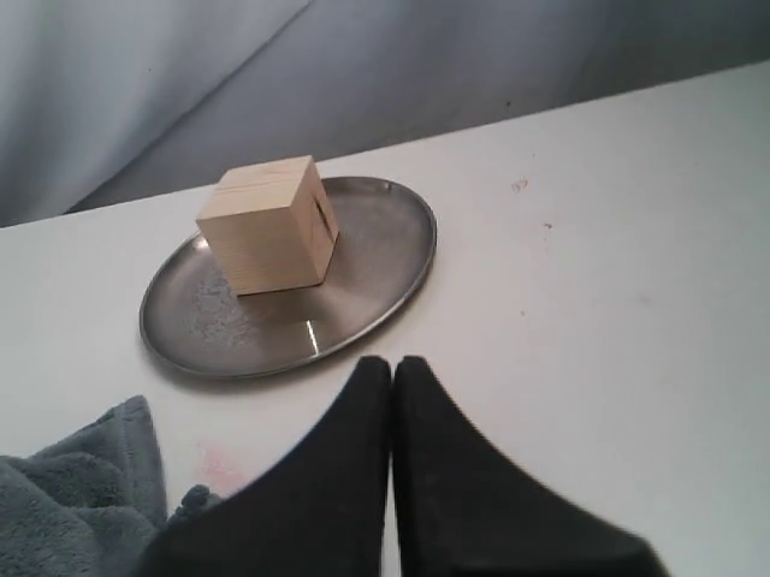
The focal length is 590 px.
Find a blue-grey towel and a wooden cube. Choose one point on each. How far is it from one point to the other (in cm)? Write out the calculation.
Blue-grey towel: at (72, 498), depth ≈ 31.3 cm
Wooden cube: at (267, 224), depth ≈ 45.2 cm
Offset in the image plane ≈ 17.0 cm
Depth offset = 45.2 - 31.3 = 13.9 cm
Distance = √(offset in the image plane² + depth offset²) = √(17.0² + 13.9²) = 22.0 cm
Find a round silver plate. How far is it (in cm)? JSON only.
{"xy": [374, 241], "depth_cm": 51.7}
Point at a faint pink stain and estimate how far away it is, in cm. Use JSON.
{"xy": [219, 462], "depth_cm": 37.5}
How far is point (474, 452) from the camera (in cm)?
7.9
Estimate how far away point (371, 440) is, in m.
0.083
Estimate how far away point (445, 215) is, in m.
0.524
